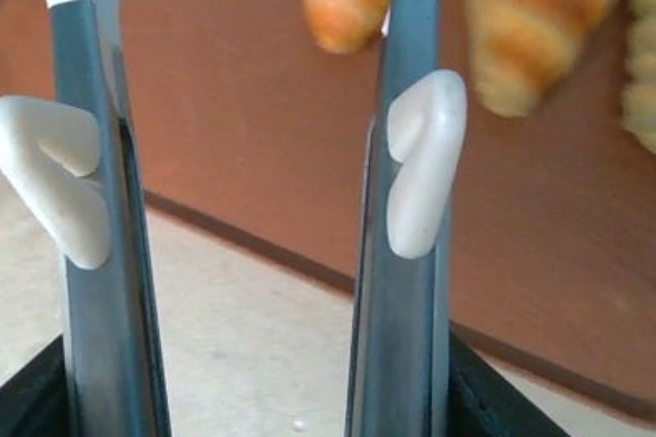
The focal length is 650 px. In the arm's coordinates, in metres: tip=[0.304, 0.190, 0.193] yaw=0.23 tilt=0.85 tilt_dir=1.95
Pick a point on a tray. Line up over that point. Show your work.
Tray: pixel (611, 278)
Spot straight below the gripper: (332, 370)
Offset right in the picture ≈ 0.113 m
Offset up in the picture ≈ 0.033 m
Picture right, in the arm's axes = (cos(yaw), sin(yaw)) = (cos(0.23), sin(0.23)) = (0.974, 0.228)
Picture up, in the arm's axes = (-sin(yaw), cos(yaw)) = (-0.228, 0.974)
Move = offset right × picture right + offset up × picture up = 0.113 × (0.974, 0.228) + 0.033 × (-0.228, 0.974) = (0.103, 0.058) m
New position = tip + move = (0.304, 0.190) + (0.103, 0.058) = (0.407, 0.248) m
Distance to move = √(0.103² + 0.058²) = 0.118 m
Lined up to begin with (within 0.02 m)? 0.118 ≥ 0.02, so no
